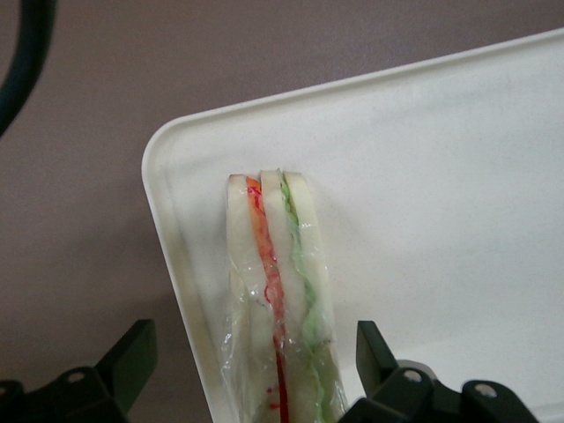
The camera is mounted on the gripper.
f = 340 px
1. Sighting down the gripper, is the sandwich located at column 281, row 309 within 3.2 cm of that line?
yes
